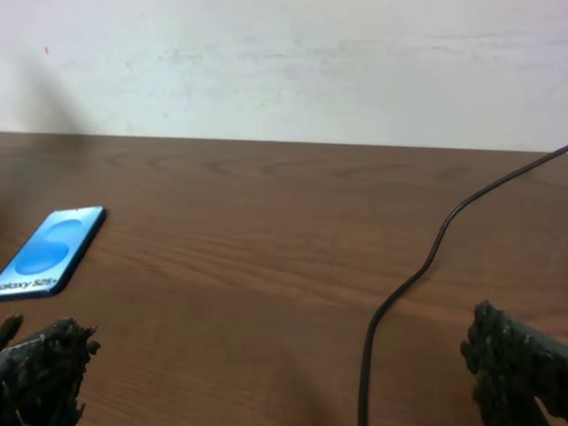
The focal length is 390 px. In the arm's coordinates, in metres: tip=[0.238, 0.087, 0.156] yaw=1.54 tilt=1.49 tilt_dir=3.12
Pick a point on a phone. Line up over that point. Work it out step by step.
Phone: at (34, 277)
Where the gripper would land: below the picture
Offset right in the picture ~ -0.249 m
Offset up in the picture ~ 0.232 m
Picture right, in the arm's axes = (cos(yaw), sin(yaw)) = (cos(1.54), sin(1.54)) = (0.031, 1.000)
Picture up, in the arm's axes = (-sin(yaw), cos(yaw)) = (-1.000, 0.031)
Move = offset right * picture right + offset up * picture up = -0.249 * (0.031, 1.000) + 0.232 * (-1.000, 0.031) = (-0.240, -0.242) m
New position = tip + move = (0.238, 0.087) + (-0.240, -0.242) = (-0.002, -0.155) m
Length of the move = sqrt((-0.240)**2 + (-0.242)**2) = 0.341 m
Already lined up (within 0.02 m)? 0.341 >= 0.02, so no
